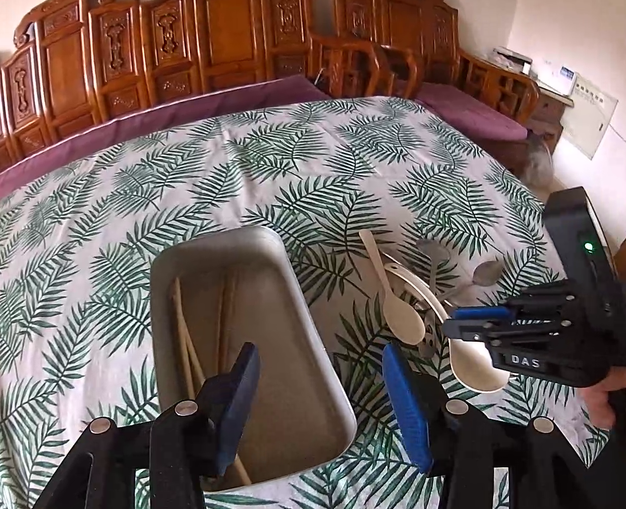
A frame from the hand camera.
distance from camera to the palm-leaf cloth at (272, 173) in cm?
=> 43.4 cm
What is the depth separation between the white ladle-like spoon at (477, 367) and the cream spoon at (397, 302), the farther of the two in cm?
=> 5.5 cm
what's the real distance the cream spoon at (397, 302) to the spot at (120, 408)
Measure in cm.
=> 27.9 cm
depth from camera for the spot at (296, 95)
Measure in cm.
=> 96.9 cm
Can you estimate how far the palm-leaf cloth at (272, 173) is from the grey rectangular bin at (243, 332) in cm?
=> 25.3 cm
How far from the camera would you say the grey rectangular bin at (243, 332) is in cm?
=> 26.3 cm
